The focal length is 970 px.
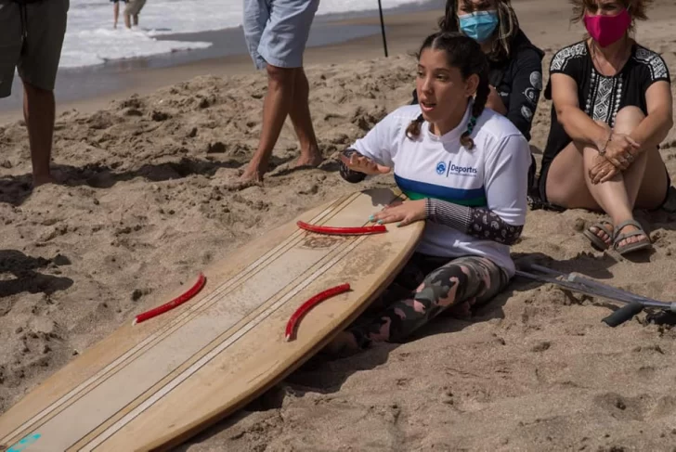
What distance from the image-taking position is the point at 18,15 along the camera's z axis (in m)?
5.15

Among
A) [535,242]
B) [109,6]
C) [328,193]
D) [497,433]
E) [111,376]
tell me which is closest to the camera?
[497,433]

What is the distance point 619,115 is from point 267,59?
1.88 m

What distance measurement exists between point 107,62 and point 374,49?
115 inches

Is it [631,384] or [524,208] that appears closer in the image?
[631,384]

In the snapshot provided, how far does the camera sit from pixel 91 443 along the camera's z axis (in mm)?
2627

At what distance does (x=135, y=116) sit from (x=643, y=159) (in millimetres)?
3672

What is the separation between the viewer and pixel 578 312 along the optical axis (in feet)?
11.2

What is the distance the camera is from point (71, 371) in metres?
3.01

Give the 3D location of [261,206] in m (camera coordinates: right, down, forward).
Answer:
(-0.38, -0.10, 4.82)

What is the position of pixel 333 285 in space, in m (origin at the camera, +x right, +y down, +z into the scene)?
(-0.01, 0.20, 3.29)

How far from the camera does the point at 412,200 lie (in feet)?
12.0

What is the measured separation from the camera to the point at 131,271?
4109 millimetres

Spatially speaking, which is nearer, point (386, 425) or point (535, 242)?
point (386, 425)

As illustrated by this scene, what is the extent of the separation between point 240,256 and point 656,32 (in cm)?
660

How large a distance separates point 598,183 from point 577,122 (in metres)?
0.27

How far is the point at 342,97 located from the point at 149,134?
1.36 meters

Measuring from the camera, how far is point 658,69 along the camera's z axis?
420 cm

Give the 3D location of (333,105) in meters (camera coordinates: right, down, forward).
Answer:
(-0.03, -0.82, 6.62)

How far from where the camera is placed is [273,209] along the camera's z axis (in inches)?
188

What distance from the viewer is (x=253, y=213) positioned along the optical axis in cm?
473

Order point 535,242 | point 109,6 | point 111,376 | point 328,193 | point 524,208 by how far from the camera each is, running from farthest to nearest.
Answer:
1. point 109,6
2. point 328,193
3. point 535,242
4. point 524,208
5. point 111,376
